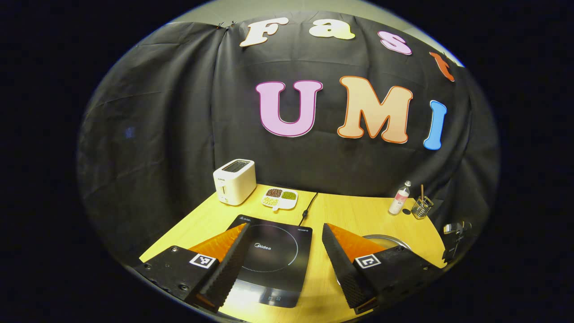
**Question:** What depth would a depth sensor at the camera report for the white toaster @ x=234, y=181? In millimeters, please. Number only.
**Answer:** 515

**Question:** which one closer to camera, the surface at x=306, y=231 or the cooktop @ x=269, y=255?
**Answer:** cooktop @ x=269, y=255

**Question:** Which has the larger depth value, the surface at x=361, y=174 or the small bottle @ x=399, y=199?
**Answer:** surface at x=361, y=174

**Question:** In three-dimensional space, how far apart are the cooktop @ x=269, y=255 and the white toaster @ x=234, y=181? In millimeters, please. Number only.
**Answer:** 330

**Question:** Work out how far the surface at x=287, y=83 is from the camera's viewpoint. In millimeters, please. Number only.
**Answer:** 523

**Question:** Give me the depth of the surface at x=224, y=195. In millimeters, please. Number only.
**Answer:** 526

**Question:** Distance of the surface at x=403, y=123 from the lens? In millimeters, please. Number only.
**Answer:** 438

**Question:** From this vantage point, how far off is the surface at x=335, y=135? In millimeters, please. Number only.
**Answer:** 566

